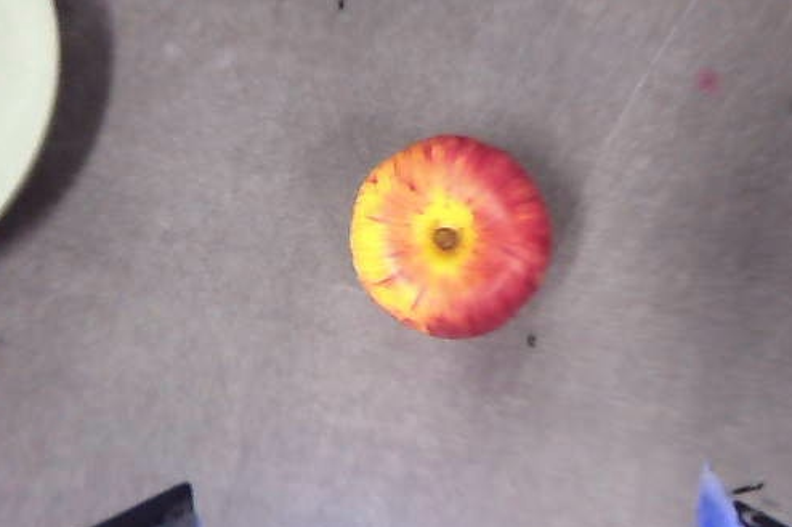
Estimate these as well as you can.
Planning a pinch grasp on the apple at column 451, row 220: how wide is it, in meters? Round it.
0.07 meters or so.

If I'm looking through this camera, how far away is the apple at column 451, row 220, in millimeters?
About 242 millimeters.

